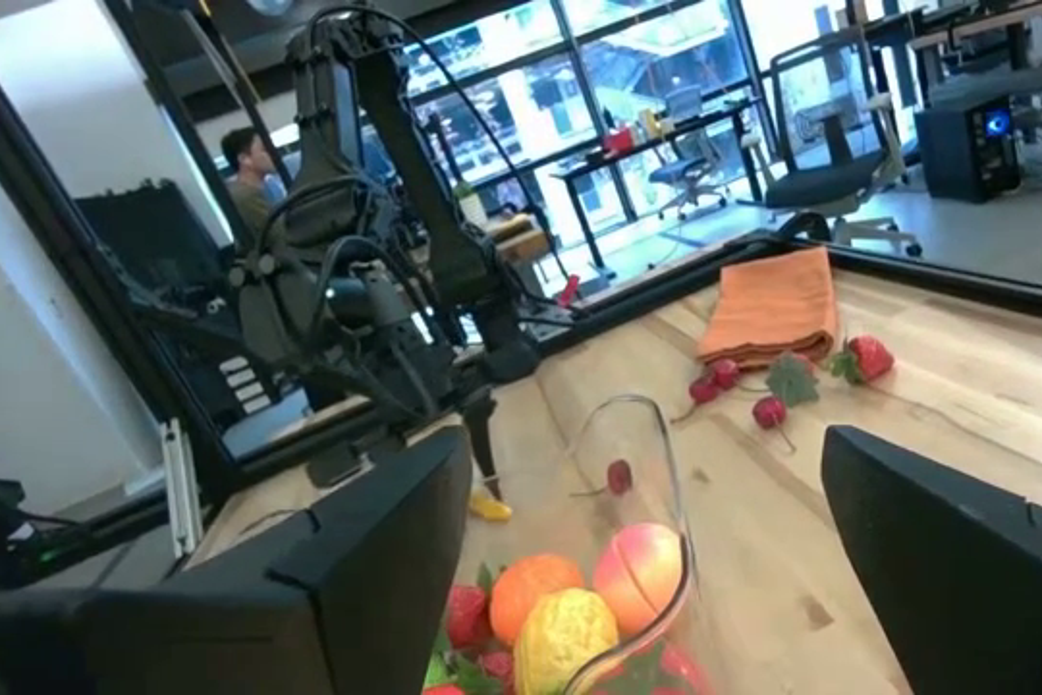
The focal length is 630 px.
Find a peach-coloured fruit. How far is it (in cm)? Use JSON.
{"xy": [635, 580], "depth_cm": 29.5}
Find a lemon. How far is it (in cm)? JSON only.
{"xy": [566, 636], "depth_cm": 27.0}
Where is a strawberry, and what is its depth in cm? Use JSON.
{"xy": [467, 626], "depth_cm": 32.0}
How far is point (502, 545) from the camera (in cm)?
43.7
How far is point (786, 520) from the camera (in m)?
0.36
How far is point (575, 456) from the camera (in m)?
0.52
